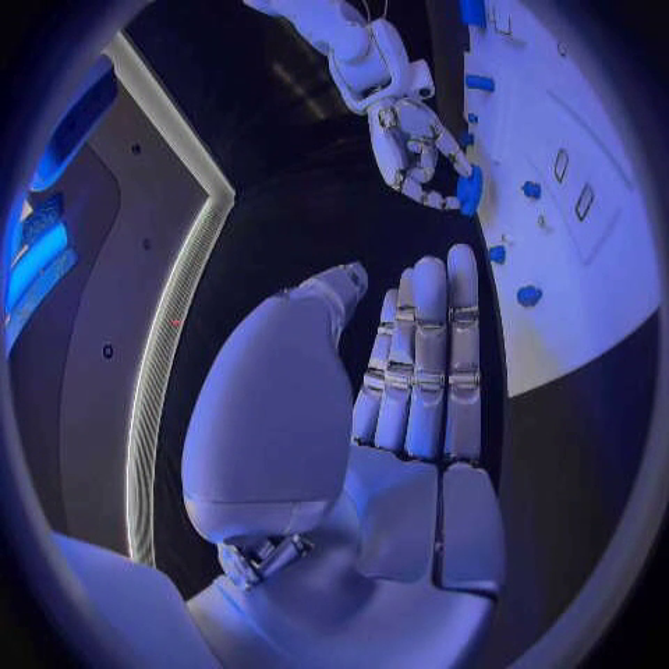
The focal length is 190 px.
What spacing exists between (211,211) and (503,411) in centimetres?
155.8

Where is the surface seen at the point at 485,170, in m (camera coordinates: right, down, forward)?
(0.221, -0.198, 0.193)

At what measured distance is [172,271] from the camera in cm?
83.7

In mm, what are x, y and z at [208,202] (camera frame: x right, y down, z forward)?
(-861, -713, 989)

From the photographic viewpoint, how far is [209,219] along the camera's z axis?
1027 millimetres

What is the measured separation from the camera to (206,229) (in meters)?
1.019

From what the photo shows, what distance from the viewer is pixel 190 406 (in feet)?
2.441

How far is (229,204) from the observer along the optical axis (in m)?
1.151

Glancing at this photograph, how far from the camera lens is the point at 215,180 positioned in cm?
99.5

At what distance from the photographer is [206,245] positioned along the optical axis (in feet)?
3.403

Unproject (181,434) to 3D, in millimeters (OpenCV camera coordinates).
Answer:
(-791, 399, 736)

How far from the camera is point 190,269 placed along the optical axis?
0.946 metres

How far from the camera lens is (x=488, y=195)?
20.0 cm

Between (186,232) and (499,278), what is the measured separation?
140.4 centimetres
